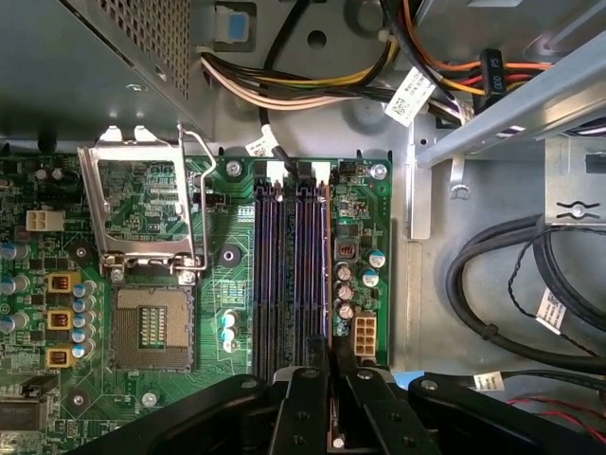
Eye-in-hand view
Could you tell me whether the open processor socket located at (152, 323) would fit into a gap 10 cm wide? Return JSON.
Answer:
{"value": true}
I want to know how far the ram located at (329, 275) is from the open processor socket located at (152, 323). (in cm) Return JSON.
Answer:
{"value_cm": 9}
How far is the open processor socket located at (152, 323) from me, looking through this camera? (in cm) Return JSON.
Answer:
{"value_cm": 19}
